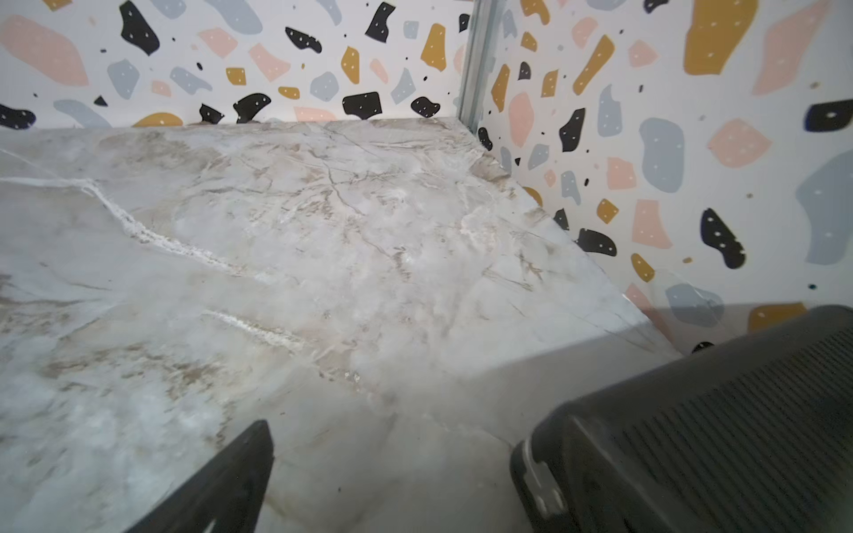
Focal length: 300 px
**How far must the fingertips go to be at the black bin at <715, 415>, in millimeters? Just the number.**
106

